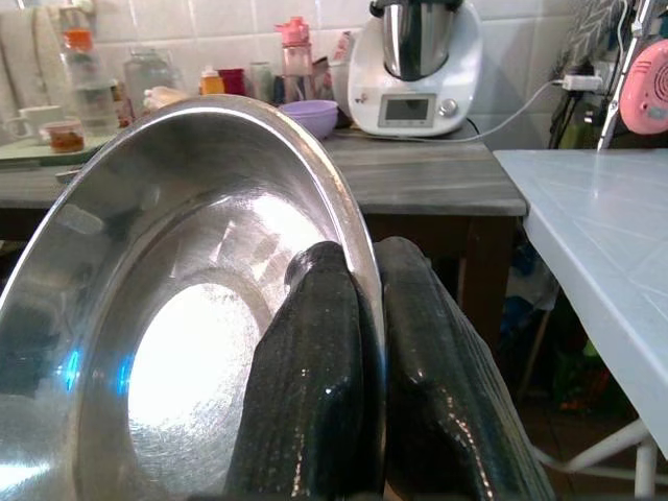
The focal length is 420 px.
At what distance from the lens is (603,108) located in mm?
789

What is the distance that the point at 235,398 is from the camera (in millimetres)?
129

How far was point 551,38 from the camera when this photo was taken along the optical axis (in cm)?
105.1

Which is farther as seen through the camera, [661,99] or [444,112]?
[444,112]

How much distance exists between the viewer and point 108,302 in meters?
0.170

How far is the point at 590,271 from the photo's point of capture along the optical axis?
0.358m

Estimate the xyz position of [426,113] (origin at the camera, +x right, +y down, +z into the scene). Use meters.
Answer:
(0.194, -0.278, 0.882)

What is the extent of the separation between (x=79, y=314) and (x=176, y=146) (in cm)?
8.2

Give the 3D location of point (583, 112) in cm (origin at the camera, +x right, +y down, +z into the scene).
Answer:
(52.9, -28.3, 88.7)

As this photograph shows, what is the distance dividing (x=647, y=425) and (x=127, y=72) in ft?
4.379

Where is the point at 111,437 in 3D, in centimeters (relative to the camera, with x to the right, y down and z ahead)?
(-8.2, 7.0, 15.4)

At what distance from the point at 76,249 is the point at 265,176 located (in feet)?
0.278

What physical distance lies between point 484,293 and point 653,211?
0.740 ft

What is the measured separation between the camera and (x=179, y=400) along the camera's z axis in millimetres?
144

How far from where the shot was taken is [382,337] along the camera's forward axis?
70 mm

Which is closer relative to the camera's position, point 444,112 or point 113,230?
point 113,230

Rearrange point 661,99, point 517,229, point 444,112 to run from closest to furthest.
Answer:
point 517,229, point 661,99, point 444,112

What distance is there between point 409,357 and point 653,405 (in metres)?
0.258

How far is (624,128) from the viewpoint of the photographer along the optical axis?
0.792 meters

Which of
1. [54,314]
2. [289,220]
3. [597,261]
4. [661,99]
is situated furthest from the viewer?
[661,99]

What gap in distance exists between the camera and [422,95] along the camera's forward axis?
89.4 cm

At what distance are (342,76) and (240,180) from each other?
1.021 m

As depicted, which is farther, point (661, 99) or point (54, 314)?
point (661, 99)
